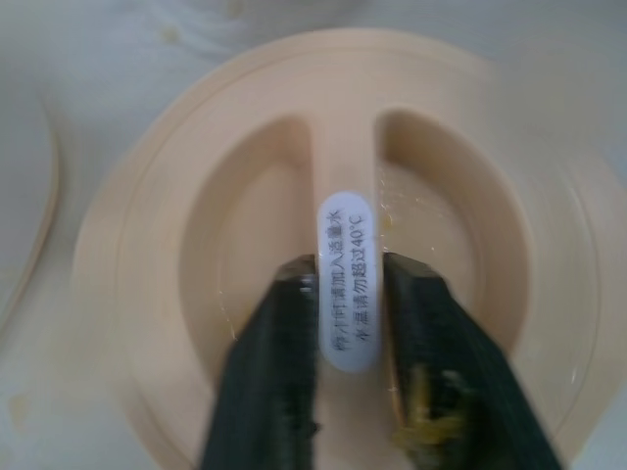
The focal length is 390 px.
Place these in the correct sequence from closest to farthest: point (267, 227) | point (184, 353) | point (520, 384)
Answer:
point (520, 384), point (184, 353), point (267, 227)

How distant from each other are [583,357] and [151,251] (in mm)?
108

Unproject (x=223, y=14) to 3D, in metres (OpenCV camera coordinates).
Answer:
(-0.030, -0.075, 0.131)

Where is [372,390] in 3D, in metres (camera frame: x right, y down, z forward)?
(0.014, 0.035, 0.087)

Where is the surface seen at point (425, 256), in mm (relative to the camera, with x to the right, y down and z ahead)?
(32, 6, 110)

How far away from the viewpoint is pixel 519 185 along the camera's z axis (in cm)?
9.9

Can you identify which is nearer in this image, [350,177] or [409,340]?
[409,340]

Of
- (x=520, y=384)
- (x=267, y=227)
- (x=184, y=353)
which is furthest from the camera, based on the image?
(x=267, y=227)

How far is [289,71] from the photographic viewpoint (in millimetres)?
109

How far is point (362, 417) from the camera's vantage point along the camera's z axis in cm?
8.6

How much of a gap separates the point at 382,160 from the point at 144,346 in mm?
84

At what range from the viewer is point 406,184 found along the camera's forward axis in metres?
0.116

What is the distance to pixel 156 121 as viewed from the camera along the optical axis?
0.110m

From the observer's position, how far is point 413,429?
0.069 meters

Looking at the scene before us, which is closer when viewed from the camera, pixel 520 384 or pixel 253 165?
pixel 520 384

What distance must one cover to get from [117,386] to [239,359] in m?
0.043

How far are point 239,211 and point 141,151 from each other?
32 millimetres

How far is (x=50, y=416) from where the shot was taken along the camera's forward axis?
0.102 m

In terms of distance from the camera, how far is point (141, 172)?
10.5 centimetres

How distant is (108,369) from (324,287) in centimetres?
5.6

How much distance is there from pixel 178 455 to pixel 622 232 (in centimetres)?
11.9

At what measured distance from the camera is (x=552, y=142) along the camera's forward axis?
98mm

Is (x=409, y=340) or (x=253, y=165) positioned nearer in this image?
(x=409, y=340)
